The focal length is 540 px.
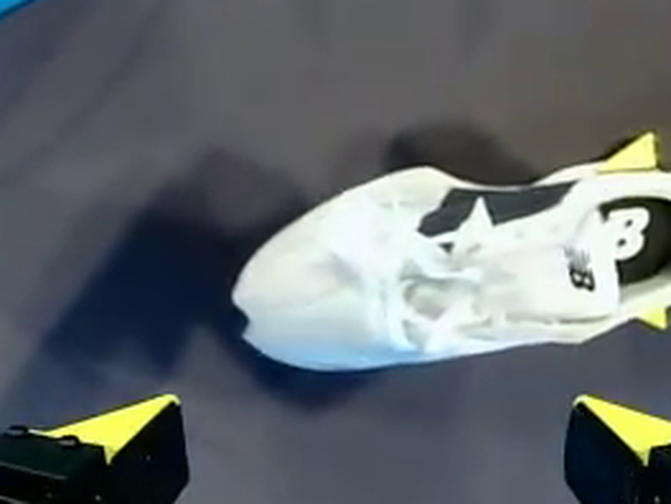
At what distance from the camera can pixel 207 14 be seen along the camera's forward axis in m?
0.334

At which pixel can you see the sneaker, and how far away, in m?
[486,253], 0.254 m

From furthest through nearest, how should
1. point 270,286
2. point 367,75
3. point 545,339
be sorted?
point 367,75, point 270,286, point 545,339

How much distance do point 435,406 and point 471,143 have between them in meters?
0.177

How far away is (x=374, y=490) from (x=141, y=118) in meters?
0.310

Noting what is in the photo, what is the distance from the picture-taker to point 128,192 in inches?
13.96

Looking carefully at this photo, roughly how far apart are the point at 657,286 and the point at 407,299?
5.52 inches

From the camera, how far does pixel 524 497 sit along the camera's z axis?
35.7 cm

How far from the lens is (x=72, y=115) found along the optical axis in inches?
13.84

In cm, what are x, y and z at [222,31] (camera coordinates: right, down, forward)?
(-7.8, -14.6, 33.4)

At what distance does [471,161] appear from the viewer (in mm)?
331

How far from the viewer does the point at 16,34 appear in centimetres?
34.7

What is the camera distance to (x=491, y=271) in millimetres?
253

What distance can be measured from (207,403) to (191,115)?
0.200 meters

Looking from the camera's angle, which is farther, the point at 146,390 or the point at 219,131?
the point at 146,390

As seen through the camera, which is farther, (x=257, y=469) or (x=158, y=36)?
(x=257, y=469)

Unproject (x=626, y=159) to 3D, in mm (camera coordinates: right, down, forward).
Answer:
(173, -53, 284)

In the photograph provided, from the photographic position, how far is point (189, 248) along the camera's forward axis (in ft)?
1.167
